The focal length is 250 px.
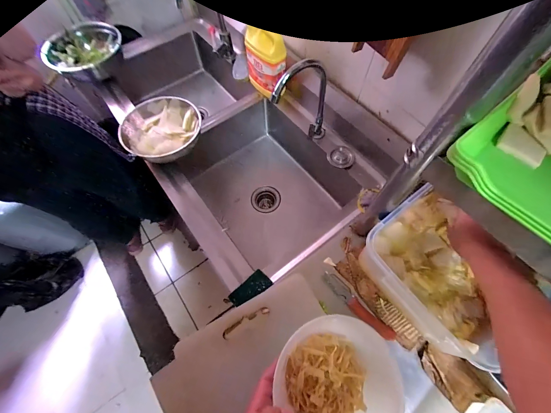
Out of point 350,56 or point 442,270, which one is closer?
point 442,270

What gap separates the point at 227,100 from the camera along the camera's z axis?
1.387 m

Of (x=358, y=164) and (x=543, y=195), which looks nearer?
(x=543, y=195)

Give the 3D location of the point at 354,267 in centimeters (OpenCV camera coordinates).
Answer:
(16.8, 12.9, 52.3)

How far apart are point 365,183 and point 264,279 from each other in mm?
417

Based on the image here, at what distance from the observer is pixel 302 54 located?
2.708ft

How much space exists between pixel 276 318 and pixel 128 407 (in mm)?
1248

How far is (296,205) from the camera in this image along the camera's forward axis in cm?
95.1

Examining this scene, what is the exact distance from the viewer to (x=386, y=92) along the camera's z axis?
665 mm

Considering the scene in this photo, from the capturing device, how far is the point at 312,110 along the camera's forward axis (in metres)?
0.862

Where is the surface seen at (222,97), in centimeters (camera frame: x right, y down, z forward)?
(-29.4, -60.9, 137.4)

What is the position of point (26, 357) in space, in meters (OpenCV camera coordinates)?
(-1.290, 0.784, 1.277)

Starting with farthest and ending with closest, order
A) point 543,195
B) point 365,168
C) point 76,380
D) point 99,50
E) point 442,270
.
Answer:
point 76,380 → point 99,50 → point 365,168 → point 442,270 → point 543,195

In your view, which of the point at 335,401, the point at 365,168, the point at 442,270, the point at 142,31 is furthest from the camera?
the point at 142,31

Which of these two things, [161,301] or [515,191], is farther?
[161,301]

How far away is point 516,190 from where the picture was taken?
0.909 feet

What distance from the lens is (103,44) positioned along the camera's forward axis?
0.937 m

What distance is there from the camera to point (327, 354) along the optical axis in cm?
37.1

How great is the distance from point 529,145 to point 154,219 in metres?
1.678

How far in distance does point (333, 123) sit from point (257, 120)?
0.330 metres

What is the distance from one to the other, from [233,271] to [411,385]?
1.453ft

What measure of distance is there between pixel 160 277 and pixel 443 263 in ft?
4.510

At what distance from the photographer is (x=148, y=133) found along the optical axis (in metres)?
0.785
